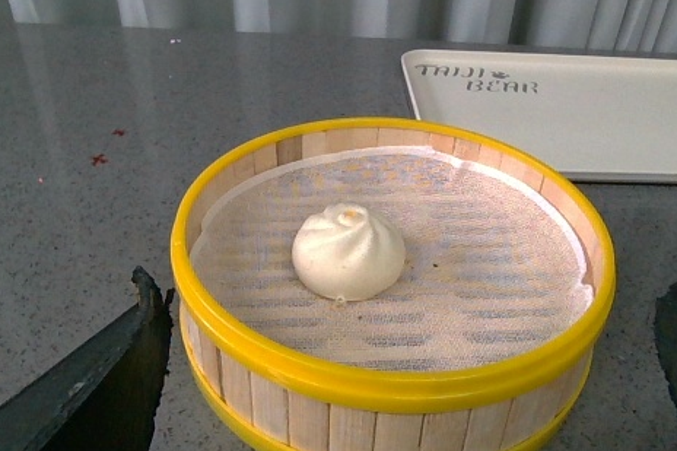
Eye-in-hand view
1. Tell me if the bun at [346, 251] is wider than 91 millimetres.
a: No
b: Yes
a
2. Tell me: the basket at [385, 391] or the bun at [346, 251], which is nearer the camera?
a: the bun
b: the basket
b
